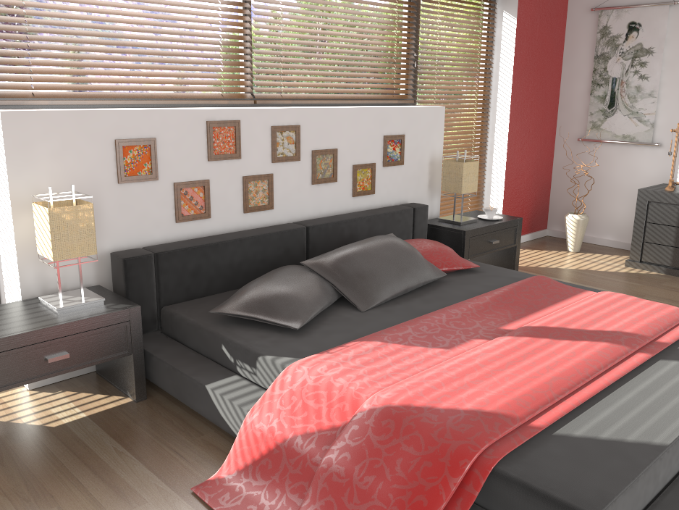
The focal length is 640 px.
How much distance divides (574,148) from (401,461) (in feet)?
15.2

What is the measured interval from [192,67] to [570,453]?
2.66 meters

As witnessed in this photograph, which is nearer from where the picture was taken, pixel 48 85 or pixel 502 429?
pixel 502 429

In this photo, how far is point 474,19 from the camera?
498cm

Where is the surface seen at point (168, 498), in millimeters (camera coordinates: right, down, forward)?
(-559, 792, 2093)

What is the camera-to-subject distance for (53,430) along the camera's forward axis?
250cm

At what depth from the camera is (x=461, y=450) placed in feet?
5.82

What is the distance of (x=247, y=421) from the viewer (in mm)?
2221

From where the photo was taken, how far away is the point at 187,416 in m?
2.62

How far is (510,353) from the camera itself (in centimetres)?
237

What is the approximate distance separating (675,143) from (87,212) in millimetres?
4187

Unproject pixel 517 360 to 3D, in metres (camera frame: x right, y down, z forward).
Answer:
(0.64, 0.38, 2.32)

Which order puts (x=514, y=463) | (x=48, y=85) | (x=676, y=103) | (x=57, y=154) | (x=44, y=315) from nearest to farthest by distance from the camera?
(x=514, y=463), (x=44, y=315), (x=57, y=154), (x=48, y=85), (x=676, y=103)

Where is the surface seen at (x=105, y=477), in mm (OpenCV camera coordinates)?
(-804, 762, 2202)

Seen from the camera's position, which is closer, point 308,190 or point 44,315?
point 44,315

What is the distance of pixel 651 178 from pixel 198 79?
12.5ft

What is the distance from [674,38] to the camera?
5015mm

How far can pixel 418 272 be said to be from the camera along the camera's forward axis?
329 cm

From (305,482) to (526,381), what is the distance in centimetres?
80

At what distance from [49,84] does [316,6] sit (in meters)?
1.71

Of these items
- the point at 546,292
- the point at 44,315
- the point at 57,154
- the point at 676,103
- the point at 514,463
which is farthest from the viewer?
the point at 676,103

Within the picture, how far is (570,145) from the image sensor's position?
227 inches

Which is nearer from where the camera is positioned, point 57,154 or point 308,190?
point 57,154
